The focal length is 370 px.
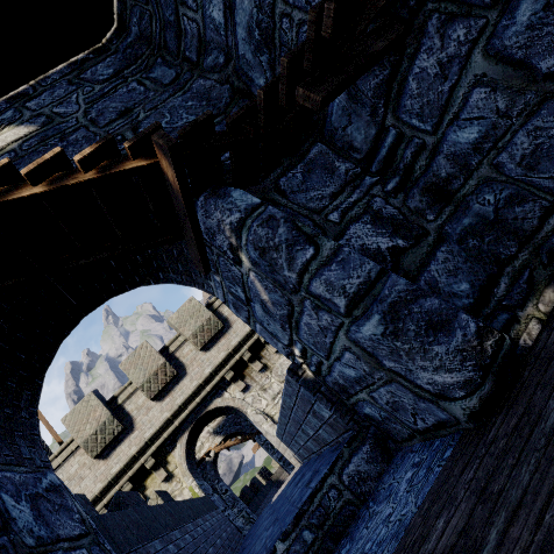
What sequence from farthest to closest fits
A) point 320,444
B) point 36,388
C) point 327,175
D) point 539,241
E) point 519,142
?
point 320,444, point 36,388, point 327,175, point 539,241, point 519,142

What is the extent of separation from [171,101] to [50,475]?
4.44 m

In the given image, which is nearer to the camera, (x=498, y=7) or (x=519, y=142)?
(x=498, y=7)

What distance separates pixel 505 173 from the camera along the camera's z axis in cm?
307

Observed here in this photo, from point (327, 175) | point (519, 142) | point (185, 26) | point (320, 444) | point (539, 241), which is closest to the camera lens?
point (519, 142)

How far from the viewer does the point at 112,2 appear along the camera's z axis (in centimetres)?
464

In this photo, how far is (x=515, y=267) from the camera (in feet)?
10.6

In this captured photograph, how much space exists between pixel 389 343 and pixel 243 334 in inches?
486

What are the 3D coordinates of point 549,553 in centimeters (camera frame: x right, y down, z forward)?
(94, 96, 142)

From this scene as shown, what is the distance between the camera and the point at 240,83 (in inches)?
162

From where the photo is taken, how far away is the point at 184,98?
168 inches

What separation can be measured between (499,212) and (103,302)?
483 cm

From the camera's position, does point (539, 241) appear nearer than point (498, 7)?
No

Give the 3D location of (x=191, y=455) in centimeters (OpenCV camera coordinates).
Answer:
(-334, 682, 1424)

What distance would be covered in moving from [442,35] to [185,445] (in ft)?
45.5

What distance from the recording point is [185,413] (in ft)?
44.1

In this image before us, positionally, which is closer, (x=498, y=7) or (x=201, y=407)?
(x=498, y=7)

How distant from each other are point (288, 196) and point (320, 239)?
0.75m

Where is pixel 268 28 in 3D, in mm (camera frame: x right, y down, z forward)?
(-97, -2372, 3481)

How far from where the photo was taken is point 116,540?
4202 mm

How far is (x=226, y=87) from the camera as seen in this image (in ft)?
13.8

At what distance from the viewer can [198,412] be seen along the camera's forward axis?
13.8 meters

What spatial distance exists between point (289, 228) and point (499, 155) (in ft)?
5.56
